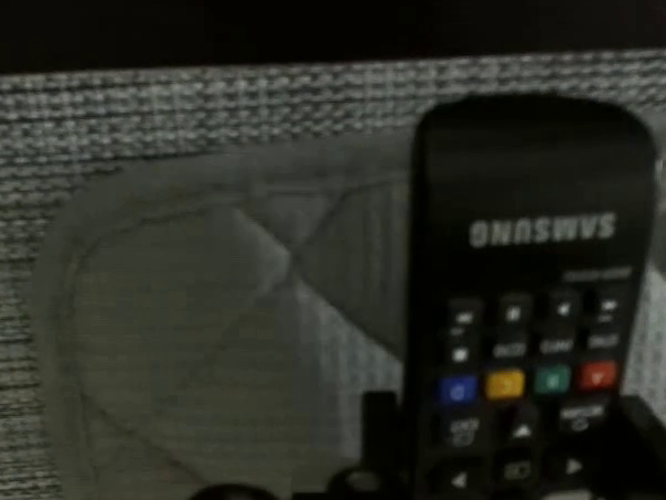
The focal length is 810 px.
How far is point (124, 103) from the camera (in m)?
0.158
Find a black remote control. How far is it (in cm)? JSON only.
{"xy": [534, 165], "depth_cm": 12.8}
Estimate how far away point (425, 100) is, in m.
0.164
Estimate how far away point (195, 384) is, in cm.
18.0
